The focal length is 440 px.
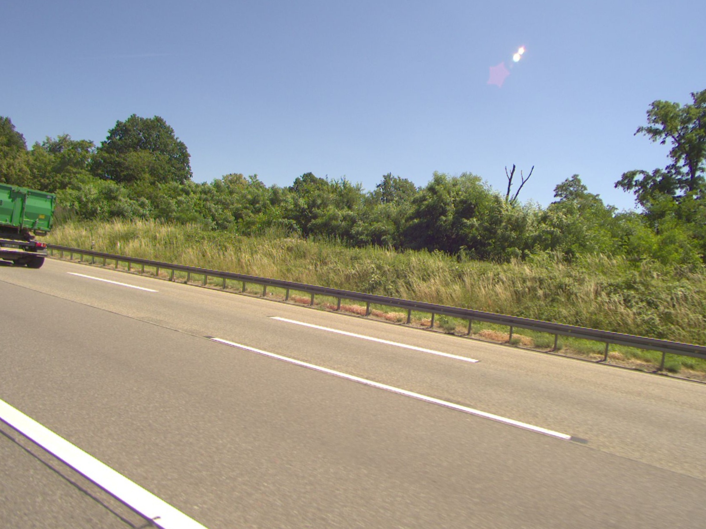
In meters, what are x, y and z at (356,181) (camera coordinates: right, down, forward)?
(0.38, -6.29, 34.77)

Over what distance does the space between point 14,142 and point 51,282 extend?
67.9 meters

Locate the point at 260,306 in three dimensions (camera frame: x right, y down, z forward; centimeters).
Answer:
(-323, 142, 1553)

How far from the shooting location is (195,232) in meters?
30.3

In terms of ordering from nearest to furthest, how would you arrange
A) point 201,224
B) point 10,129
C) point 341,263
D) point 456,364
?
point 456,364, point 341,263, point 201,224, point 10,129

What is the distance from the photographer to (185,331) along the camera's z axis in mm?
8693

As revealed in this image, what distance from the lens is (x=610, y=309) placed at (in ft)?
45.3

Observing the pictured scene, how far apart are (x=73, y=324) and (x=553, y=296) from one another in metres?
13.9

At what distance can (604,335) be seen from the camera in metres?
11.6

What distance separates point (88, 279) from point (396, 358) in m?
15.0

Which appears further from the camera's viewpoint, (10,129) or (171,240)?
(10,129)

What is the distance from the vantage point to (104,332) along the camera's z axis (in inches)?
305

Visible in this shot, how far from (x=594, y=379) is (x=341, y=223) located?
75.5 ft

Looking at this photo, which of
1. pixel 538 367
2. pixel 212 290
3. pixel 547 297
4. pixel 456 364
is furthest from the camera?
pixel 212 290

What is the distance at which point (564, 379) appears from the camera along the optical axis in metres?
8.34

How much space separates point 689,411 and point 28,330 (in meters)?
10.7

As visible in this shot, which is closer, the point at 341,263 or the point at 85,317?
the point at 85,317

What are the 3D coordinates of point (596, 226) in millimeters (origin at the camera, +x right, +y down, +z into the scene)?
(13622, -2029, 23597)

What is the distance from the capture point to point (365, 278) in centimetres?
1925

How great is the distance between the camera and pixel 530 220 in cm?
2227

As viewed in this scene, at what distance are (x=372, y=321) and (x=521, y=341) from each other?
4.90 meters

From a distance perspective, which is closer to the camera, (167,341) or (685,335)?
(167,341)

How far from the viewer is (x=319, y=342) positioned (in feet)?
30.4
